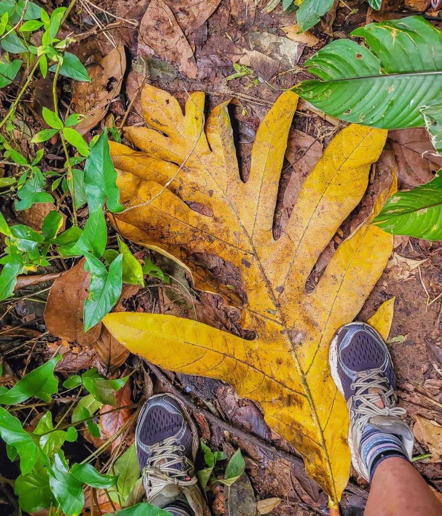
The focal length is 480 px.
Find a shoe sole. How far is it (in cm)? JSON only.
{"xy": [340, 390], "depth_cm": 80.2}
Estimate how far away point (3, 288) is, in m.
0.669
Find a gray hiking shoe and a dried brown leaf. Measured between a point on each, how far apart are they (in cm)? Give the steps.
Gray hiking shoe: at (366, 387), depth ≈ 80.7 cm
Dried brown leaf: at (70, 307), depth ≈ 81.2 cm
Difference in the image plane ≈ 51.6 cm
Depth difference = 81.2 - 80.7 = 0.5 cm
Total distance = sqrt(difference in the image plane^2 + depth difference^2) = sqrt(51.6^2 + 0.5^2) = 51.6 cm
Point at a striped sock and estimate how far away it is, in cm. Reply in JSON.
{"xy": [379, 447], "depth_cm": 76.5}
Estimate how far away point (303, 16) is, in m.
0.748
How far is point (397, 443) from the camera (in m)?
0.766
